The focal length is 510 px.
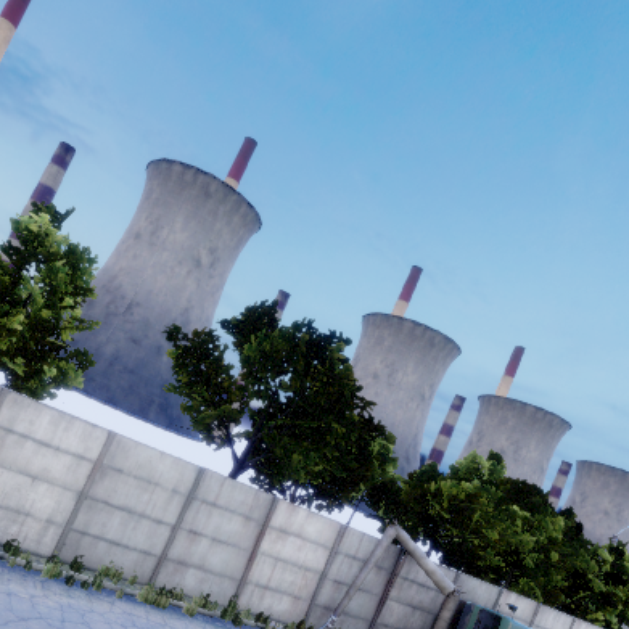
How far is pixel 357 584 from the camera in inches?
665

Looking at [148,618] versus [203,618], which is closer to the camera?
[148,618]

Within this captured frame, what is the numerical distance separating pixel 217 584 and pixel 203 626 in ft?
6.69

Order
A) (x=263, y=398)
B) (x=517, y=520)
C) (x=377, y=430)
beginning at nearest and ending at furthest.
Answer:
(x=263, y=398), (x=377, y=430), (x=517, y=520)

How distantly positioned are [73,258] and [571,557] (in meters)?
28.9

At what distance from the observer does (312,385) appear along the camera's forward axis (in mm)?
18262

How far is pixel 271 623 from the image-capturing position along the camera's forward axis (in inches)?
573

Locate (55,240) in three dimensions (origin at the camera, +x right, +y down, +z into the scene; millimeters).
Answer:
(-7499, -2084, 14315)

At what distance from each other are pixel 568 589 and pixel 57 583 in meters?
27.9

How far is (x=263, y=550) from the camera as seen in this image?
15.5m

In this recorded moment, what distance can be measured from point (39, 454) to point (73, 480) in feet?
3.69

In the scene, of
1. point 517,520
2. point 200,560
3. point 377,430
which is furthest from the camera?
point 517,520

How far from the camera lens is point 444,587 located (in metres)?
17.8

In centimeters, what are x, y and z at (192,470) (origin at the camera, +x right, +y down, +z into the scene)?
(-359, 460, 1420)

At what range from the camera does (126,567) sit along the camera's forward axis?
13.1 metres

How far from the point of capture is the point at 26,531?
38.4 feet

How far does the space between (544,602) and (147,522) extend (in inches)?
762

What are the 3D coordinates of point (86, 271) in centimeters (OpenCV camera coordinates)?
(-719, -131, 1555)

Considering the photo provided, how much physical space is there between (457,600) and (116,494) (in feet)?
41.2

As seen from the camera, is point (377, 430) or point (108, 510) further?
point (377, 430)

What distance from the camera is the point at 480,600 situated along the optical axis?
67.2ft

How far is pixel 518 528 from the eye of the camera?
25.8 m
